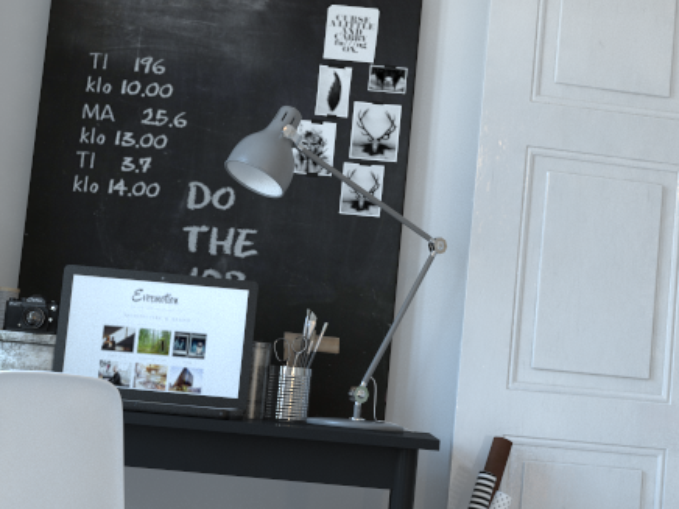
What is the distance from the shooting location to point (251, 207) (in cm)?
352

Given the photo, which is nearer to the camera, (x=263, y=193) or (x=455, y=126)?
(x=263, y=193)

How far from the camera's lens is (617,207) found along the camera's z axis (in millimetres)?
3432

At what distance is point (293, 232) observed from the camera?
351 centimetres

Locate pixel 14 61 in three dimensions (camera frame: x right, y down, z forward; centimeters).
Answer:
(-84, -50, 364)

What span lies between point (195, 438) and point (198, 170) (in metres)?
0.94

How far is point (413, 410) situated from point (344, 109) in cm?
79

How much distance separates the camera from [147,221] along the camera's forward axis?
3528 millimetres

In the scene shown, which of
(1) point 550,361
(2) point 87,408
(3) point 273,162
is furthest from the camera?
(1) point 550,361

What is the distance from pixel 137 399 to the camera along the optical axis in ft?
10.3

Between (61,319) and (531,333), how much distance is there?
44.3 inches

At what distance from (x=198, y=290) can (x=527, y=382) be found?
0.84 metres

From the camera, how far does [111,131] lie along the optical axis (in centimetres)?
356

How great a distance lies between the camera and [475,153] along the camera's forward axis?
11.2ft

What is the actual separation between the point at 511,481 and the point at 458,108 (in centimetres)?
98

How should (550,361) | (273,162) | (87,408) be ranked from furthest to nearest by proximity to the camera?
1. (550,361)
2. (273,162)
3. (87,408)

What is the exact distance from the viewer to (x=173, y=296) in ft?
10.4

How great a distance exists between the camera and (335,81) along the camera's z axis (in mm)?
3552

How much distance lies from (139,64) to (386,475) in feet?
4.48

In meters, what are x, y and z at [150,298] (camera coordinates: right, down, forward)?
(-0.43, 0.10, 3.18)

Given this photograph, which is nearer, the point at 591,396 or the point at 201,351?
the point at 201,351

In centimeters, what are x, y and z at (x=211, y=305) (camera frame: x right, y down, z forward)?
(-29, 12, 317)
